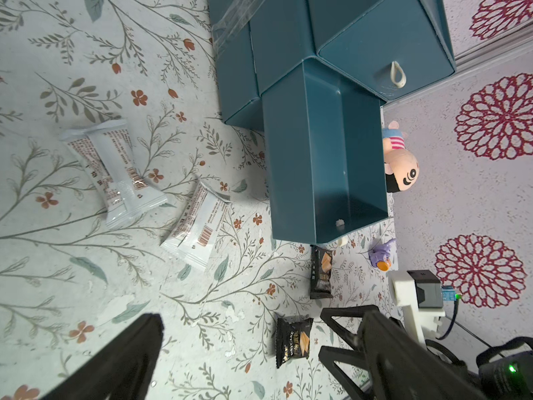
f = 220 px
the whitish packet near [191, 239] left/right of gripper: Left.
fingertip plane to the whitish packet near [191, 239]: 12.9 cm.
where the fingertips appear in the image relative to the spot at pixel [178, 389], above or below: Above.
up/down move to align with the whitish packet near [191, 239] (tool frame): 5.4 cm down.
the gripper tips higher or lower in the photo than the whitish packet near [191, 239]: Lower.
